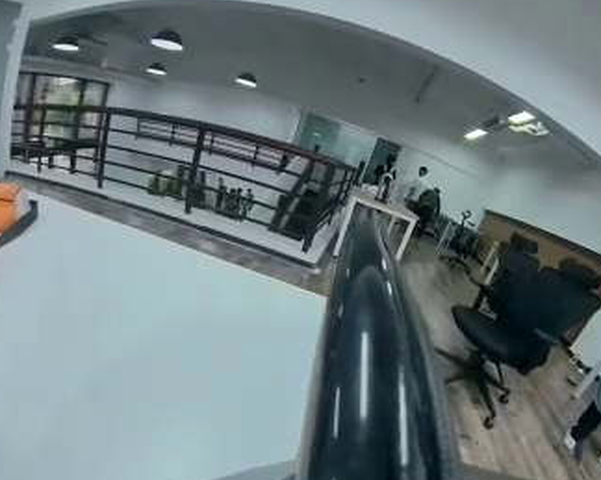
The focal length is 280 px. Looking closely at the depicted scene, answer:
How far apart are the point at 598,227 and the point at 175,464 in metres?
5.071

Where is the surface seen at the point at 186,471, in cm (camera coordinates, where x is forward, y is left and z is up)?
(17.6, 10.3, -17.6)

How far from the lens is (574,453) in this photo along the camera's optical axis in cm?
92.1

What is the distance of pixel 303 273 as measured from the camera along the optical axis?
2571 mm

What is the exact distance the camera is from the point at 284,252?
2760 millimetres

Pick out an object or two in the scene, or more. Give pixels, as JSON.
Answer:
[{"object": "backrest", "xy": [512, 280]}]

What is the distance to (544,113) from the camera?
1.948 meters

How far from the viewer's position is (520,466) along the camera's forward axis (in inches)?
33.71

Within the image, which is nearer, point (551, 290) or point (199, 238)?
point (551, 290)

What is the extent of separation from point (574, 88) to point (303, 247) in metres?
3.035

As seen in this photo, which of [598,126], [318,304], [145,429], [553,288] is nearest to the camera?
[145,429]

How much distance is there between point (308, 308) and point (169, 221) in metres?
2.892

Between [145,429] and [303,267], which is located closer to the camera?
[145,429]

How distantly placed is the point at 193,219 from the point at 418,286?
2.606 meters

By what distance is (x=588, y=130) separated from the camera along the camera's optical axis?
182.8 cm

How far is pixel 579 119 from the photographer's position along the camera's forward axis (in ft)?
6.043

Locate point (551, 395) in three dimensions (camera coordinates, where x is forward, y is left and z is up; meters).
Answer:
(1.520, -2.111, -1.225)

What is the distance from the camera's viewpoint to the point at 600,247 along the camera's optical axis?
2633 mm
